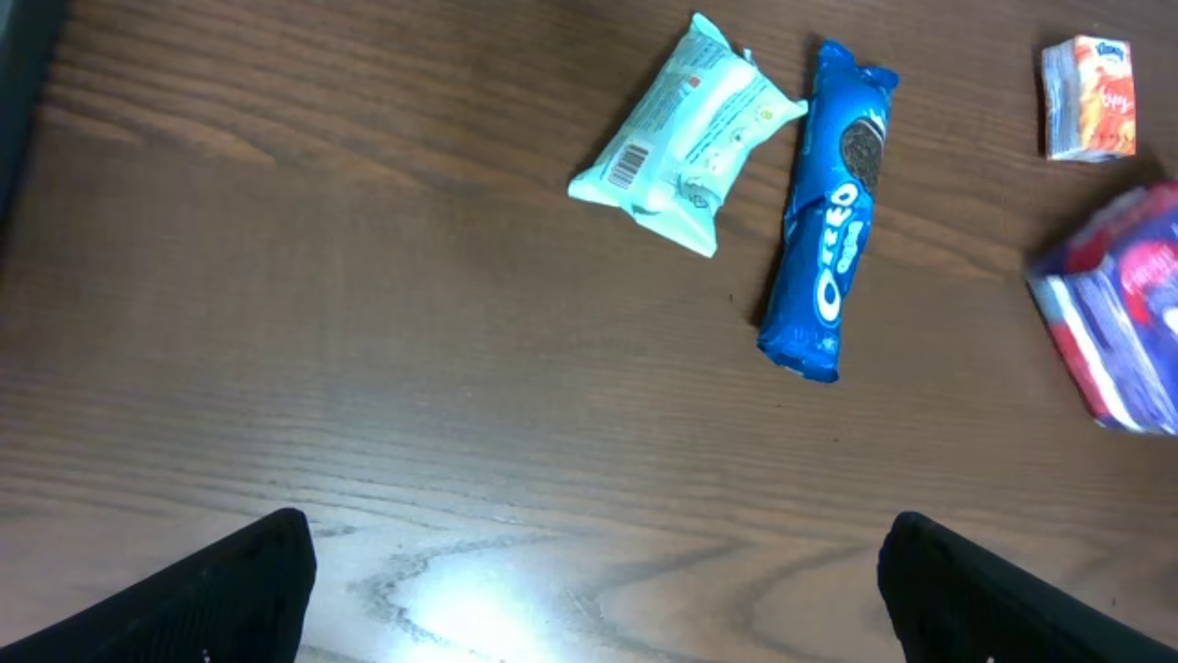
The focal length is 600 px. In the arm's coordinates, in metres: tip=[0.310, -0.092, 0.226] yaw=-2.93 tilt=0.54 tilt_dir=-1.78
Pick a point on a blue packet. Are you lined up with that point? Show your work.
Blue packet: pixel (829, 214)
Where the gripper would land: (490, 408)
Gap right in the picture ≈ 0.183 m
Gap up in the picture ≈ 0.108 m
Picture right, in the arm's axes = (cos(yaw), sin(yaw)) = (cos(-2.93), sin(-2.93)) = (-0.978, -0.210)
Picture up, in the arm's axes = (-sin(yaw), cos(yaw)) = (0.210, -0.978)
Move = gap right * picture right + gap up * picture up = 0.183 * (-0.978, -0.210) + 0.108 * (0.210, -0.978) = (-0.156, -0.144) m
Goal = tip + move = (0.310, -0.092) + (-0.156, -0.144) = (0.154, -0.236) m
Distance to move = sqrt((-0.156)^2 + (-0.144)^2) = 0.212 m
Lined up (within 0.02 m)? 0.212 >= 0.02, so no
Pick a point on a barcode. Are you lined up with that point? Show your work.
Barcode: pixel (623, 172)
Where the gripper would land: (490, 408)
Gap right in the picture ≈ 0.065 m
Gap up in the picture ≈ 0.124 m
Picture right, in the arm's axes = (cos(yaw), sin(yaw)) = (cos(-2.93), sin(-2.93)) = (-0.978, -0.210)
Picture up, in the arm's axes = (-sin(yaw), cos(yaw)) = (0.210, -0.978)
Move = gap right * picture right + gap up * picture up = 0.065 * (-0.978, -0.210) + 0.124 * (0.210, -0.978) = (-0.038, -0.135) m
Goal = tip + move = (0.310, -0.092) + (-0.038, -0.135) = (0.272, -0.227) m
Distance to move = sqrt((-0.038)^2 + (-0.135)^2) = 0.140 m
Lined up (within 0.02 m)? 0.140 >= 0.02, so no
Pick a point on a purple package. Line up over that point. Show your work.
Purple package: pixel (1101, 282)
Where the gripper would land: (490, 408)
Gap right in the picture ≈ 0.347 m
Gap up in the picture ≈ 0.073 m
Picture right, in the arm's axes = (cos(yaw), sin(yaw)) = (cos(-2.93), sin(-2.93)) = (-0.978, -0.210)
Picture up, in the arm's axes = (-sin(yaw), cos(yaw)) = (0.210, -0.978)
Move = gap right * picture right + gap up * picture up = 0.347 * (-0.978, -0.210) + 0.073 * (0.210, -0.978) = (-0.324, -0.144) m
Goal = tip + move = (0.310, -0.092) + (-0.324, -0.144) = (-0.014, -0.236) m
Distance to move = sqrt((-0.324)^2 + (-0.144)^2) = 0.355 m
Lined up to begin with (within 0.02 m)? 0.355 >= 0.02, so no
